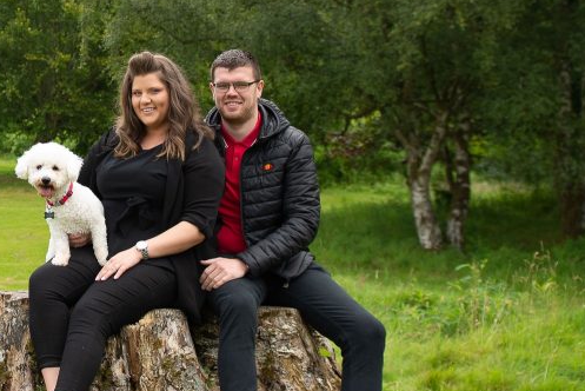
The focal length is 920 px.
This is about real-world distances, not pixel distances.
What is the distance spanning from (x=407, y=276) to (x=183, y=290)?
11138mm

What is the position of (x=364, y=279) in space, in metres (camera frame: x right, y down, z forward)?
(1.04, 1.23, 13.44)

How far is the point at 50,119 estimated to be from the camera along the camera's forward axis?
2971cm

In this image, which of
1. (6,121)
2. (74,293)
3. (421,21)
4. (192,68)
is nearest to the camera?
(74,293)

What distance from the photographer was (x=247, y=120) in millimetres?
4759

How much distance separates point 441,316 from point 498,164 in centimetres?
784

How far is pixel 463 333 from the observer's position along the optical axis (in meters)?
8.49

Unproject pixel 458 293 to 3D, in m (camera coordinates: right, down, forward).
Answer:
(1.82, 1.08, 10.16)

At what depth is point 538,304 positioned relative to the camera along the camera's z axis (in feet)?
31.7

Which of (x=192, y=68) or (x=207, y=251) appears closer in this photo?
(x=207, y=251)

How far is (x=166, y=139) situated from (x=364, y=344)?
1.38 m

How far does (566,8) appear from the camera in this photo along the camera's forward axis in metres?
16.1

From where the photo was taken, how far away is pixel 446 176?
63.4 ft

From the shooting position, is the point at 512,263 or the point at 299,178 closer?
the point at 299,178

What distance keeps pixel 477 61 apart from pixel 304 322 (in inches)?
451

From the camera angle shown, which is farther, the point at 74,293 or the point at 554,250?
the point at 554,250

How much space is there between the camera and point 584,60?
15.2 metres

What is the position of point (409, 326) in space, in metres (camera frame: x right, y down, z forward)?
(1.11, 1.25, 8.82)

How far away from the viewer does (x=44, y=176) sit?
4.49 metres

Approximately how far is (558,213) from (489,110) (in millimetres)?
4968

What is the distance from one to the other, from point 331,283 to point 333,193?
21.9m

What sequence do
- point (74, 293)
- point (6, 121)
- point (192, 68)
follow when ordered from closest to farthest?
point (74, 293)
point (192, 68)
point (6, 121)

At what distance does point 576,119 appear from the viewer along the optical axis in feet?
53.1
